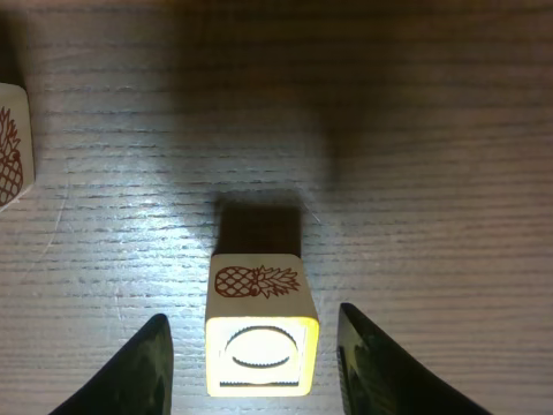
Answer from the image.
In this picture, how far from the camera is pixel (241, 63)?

0.098 m

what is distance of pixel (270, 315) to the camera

0.095 m

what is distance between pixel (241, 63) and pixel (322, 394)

0.129 m

